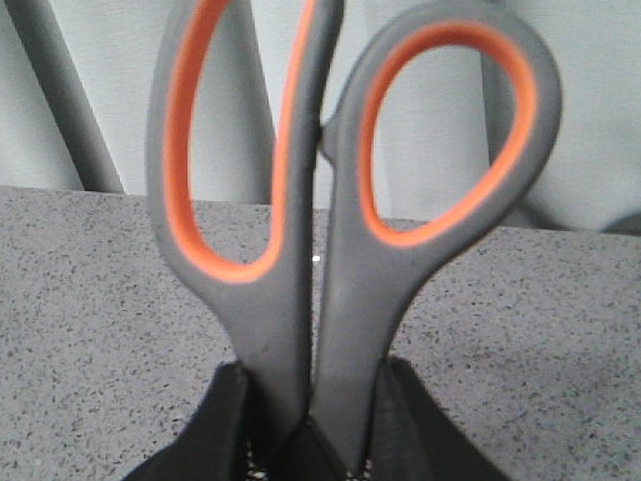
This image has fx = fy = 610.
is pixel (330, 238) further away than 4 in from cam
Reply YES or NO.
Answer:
YES
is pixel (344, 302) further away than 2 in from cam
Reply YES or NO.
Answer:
YES
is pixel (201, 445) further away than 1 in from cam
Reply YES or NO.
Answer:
YES
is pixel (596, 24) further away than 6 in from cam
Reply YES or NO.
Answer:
YES
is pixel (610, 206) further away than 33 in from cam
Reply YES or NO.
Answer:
NO
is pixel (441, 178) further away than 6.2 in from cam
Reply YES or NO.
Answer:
YES
